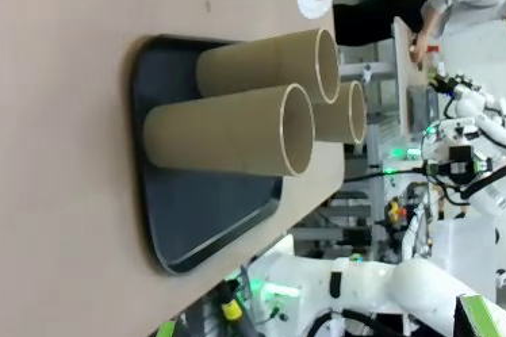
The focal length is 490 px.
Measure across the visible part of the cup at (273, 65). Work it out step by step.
Physical size ≈ 17.1 cm
Endpoints: (196, 65), (337, 65)
Size in the image = 337 − 196 = 141 px
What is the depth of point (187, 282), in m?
0.564
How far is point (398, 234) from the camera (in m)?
2.673
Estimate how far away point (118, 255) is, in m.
0.450
